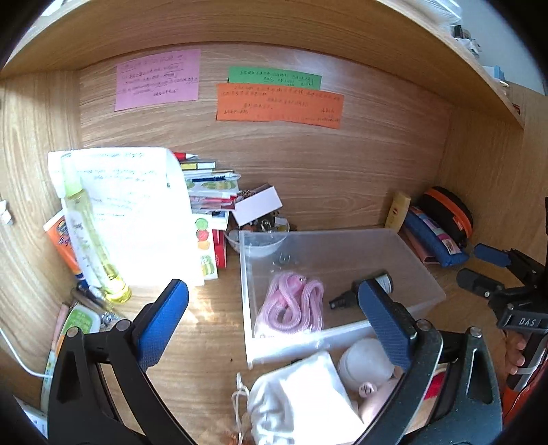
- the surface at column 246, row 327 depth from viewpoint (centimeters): 17
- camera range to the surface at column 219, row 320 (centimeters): 25
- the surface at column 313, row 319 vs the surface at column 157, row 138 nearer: surface at column 313, row 319
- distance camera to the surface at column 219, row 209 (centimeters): 26
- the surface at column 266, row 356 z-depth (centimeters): 18
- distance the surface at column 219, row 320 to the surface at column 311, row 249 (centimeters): 17
